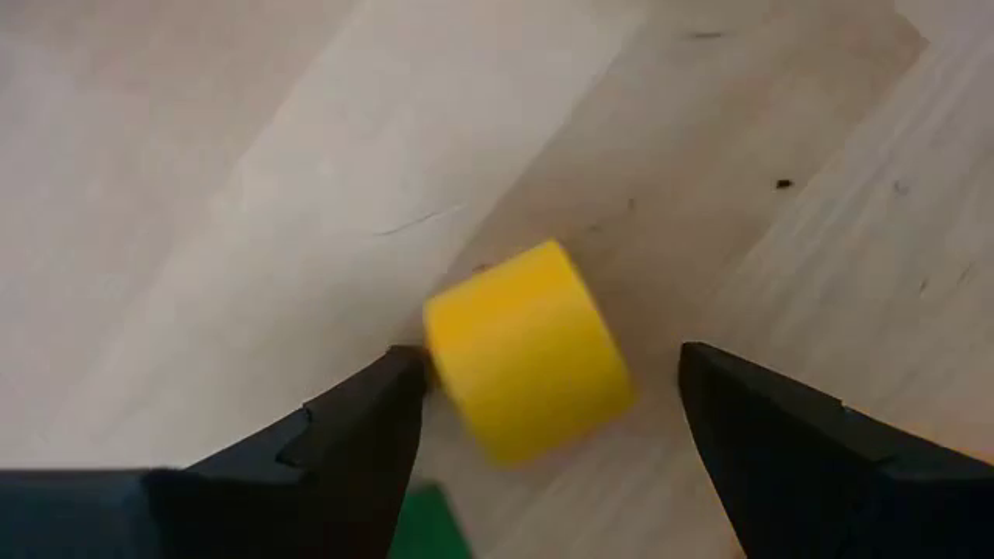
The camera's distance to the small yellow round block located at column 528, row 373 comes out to 3 inches.
